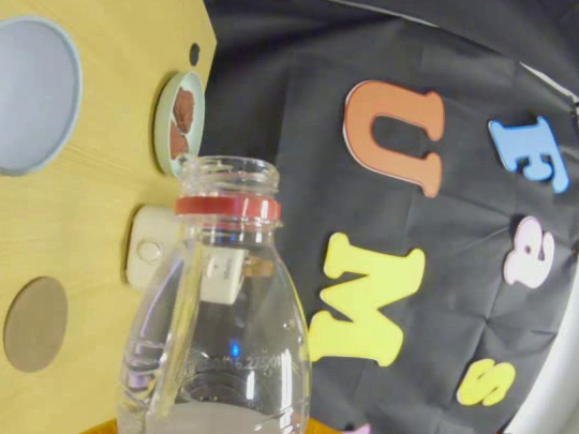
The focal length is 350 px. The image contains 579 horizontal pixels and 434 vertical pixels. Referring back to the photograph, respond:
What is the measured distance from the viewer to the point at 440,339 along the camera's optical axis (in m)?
0.897

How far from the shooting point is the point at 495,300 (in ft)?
3.071

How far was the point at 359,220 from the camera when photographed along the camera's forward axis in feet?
2.744

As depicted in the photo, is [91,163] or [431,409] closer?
[91,163]

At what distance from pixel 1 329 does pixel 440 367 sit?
1.071 meters

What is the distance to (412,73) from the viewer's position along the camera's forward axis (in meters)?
0.867

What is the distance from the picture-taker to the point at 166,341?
82 mm

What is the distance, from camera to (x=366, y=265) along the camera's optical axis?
0.841 meters

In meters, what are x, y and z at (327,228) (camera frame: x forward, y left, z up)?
(0.820, -0.089, -0.029)

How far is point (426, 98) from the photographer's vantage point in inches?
34.45

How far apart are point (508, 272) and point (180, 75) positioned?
3.458 feet

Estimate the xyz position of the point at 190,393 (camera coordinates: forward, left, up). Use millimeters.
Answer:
(76, 24, -51)

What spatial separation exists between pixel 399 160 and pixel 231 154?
414mm

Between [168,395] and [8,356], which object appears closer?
[168,395]

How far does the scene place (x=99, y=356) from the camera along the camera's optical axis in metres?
0.385

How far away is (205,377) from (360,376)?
0.913 meters

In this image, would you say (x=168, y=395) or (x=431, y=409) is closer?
(x=168, y=395)

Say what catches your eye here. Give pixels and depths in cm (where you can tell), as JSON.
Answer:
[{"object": "small white box", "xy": [154, 245], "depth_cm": 42.4}, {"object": "small round dish", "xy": [179, 122], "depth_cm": 55.1}, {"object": "round brown coaster", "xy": [35, 324], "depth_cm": 24.6}, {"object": "black cloth wall", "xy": [457, 21]}]
